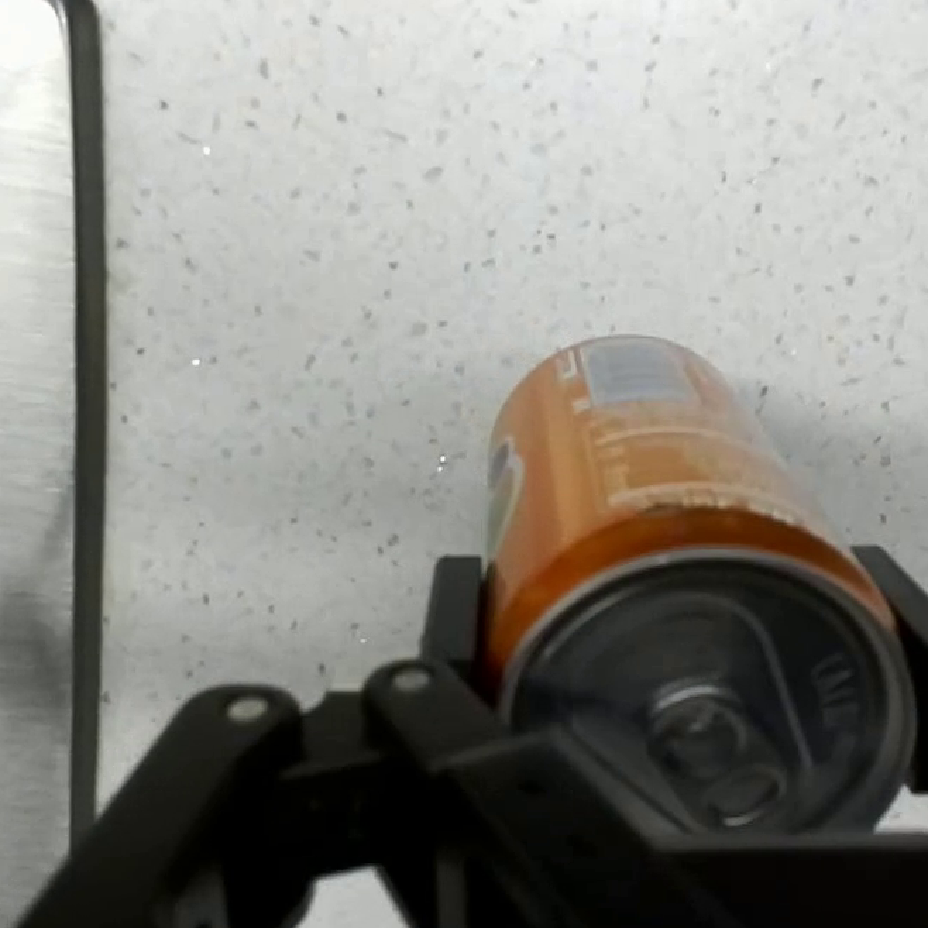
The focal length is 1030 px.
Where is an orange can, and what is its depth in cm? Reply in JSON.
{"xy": [688, 615], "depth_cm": 13.3}
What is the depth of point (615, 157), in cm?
24.8
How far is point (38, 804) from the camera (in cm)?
28.0
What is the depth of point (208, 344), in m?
0.251
